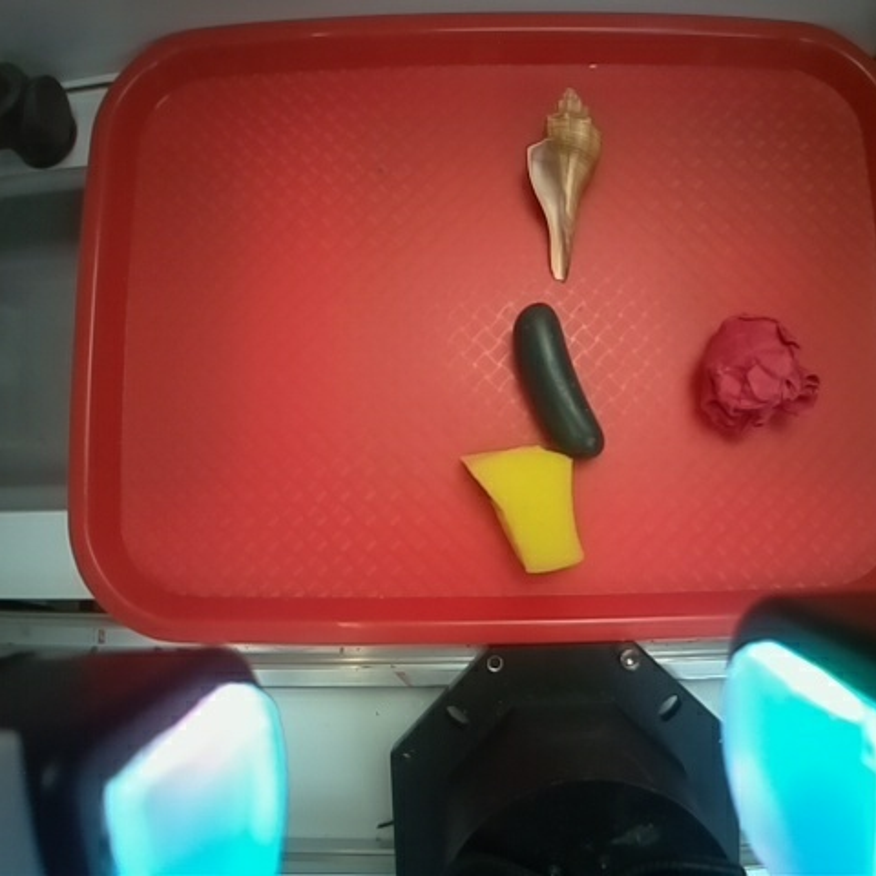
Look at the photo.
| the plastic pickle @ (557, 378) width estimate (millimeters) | 24 |
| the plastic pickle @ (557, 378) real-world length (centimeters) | 7.0 |
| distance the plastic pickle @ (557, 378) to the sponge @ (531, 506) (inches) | 2.2 |
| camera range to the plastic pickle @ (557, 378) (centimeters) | 26.0 |
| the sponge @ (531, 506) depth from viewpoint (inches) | 9.8 |
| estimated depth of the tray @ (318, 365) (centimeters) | 28.1 |
